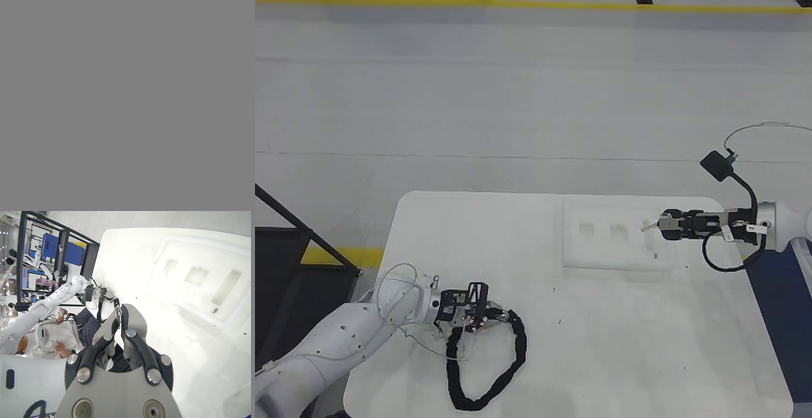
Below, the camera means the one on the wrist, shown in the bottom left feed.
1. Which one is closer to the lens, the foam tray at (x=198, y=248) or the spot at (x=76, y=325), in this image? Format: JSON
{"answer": "foam tray at (x=198, y=248)"}
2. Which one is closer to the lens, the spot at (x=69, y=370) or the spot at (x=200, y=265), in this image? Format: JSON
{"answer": "spot at (x=69, y=370)"}
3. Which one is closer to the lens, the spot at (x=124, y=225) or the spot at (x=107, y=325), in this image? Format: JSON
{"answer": "spot at (x=107, y=325)"}
